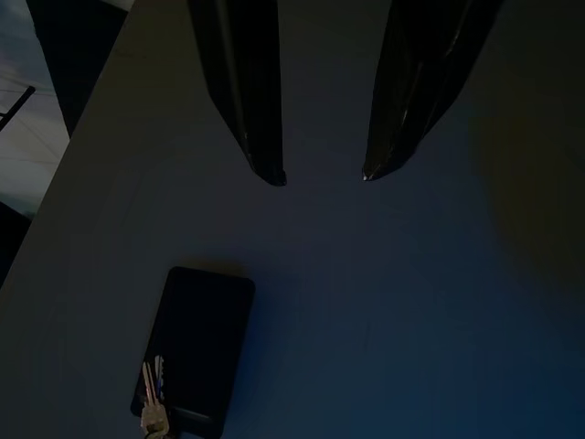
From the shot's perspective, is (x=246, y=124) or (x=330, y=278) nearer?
(x=246, y=124)

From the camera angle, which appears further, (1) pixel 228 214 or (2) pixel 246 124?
(1) pixel 228 214

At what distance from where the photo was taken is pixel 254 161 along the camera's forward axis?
0.294 feet

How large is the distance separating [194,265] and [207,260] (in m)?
0.010

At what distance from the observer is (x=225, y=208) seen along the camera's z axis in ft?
0.925

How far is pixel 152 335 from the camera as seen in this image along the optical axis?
0.731 ft

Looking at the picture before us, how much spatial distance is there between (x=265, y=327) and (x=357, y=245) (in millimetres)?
89

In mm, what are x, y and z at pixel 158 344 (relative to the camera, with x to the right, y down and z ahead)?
(-80, 72, 218)

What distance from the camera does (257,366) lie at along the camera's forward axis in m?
0.233

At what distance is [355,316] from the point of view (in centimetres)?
24.6

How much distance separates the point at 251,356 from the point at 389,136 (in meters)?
0.190

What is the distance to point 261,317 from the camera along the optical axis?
0.244m

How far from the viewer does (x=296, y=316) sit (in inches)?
9.62

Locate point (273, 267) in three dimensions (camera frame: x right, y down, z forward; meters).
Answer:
(-0.013, 0.031, 0.260)

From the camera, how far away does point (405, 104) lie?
0.074 m

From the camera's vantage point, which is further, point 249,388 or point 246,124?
point 249,388

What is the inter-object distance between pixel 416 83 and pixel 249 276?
0.673ft
